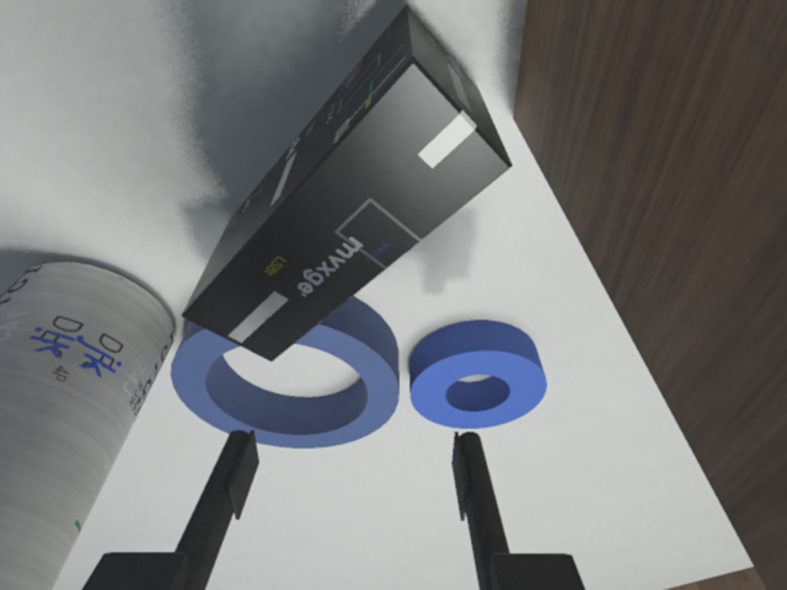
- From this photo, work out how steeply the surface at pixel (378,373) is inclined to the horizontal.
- 0 degrees
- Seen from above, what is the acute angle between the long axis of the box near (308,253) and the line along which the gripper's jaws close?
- 47 degrees
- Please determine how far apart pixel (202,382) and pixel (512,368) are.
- 0.14 m
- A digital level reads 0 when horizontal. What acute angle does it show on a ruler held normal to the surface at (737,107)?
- 0 degrees
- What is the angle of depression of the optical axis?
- 47 degrees
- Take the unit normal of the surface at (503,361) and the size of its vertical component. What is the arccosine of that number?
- 0 degrees
